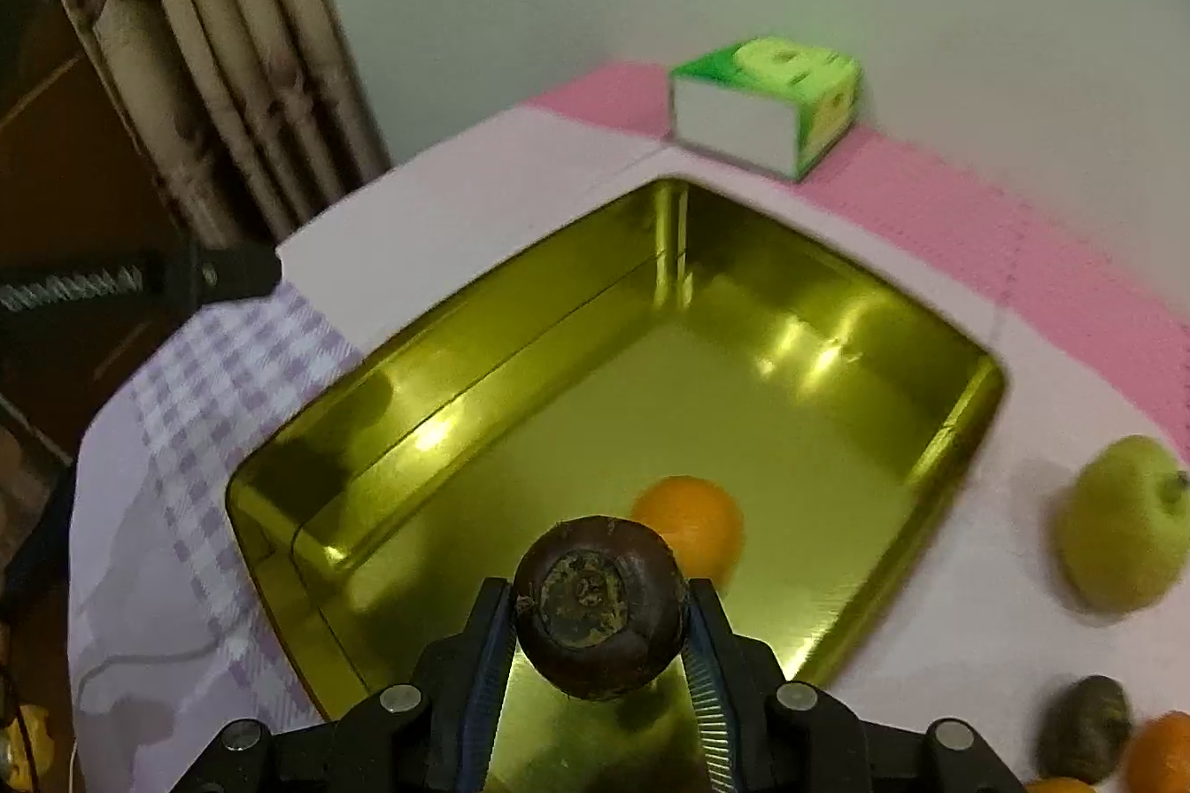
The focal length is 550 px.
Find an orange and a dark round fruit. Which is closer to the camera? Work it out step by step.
Orange: at (694, 516), depth ≈ 15.2 cm
Dark round fruit: at (600, 591), depth ≈ 10.6 cm
Compare the depths: 10.6 < 15.2
Answer: dark round fruit
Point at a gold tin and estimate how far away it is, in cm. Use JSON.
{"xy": [675, 332], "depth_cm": 23.5}
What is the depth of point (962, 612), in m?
0.16
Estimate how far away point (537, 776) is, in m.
0.15
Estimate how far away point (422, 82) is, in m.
0.68
